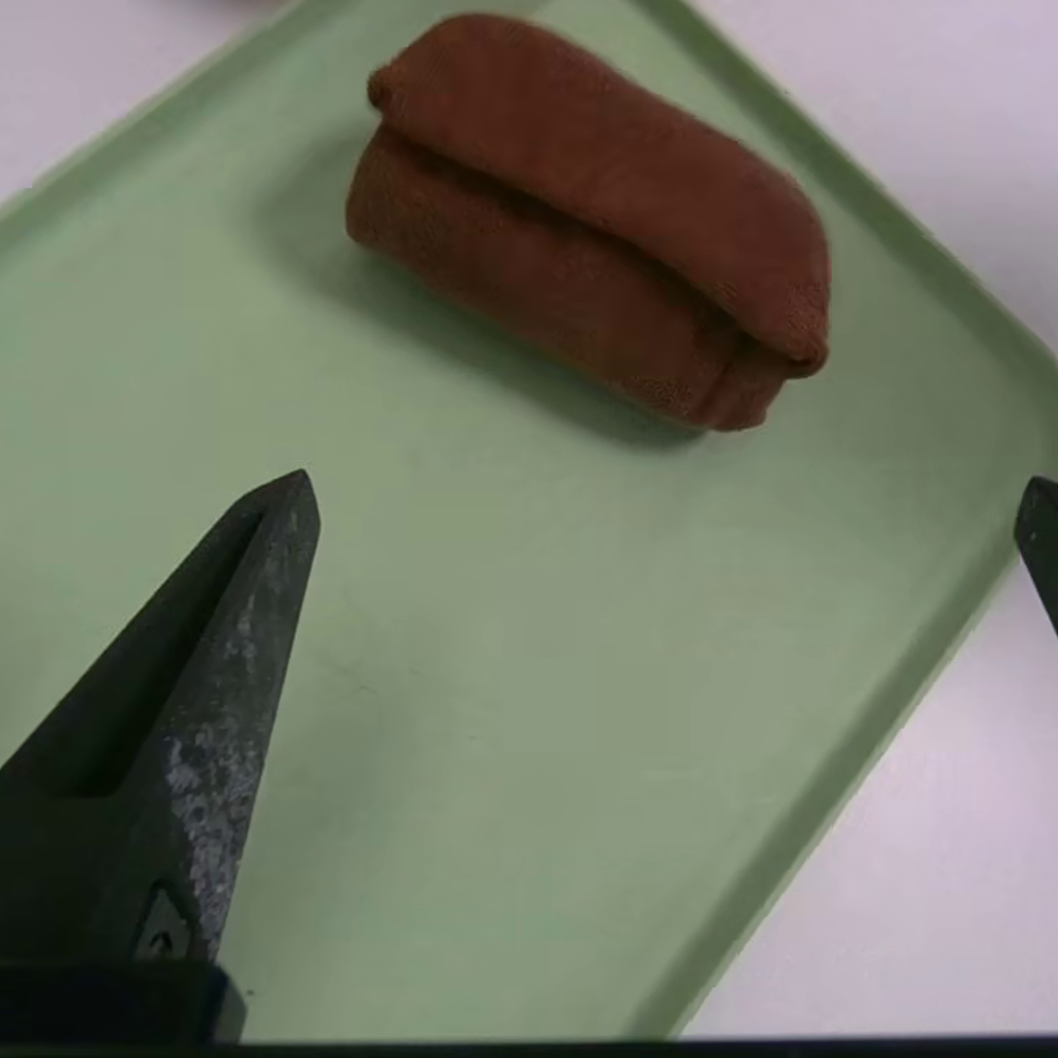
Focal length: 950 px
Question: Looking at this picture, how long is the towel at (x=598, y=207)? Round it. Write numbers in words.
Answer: twelve centimetres

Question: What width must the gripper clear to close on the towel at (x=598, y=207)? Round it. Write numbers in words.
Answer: seven centimetres

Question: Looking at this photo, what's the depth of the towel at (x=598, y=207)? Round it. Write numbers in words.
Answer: twenty-one centimetres

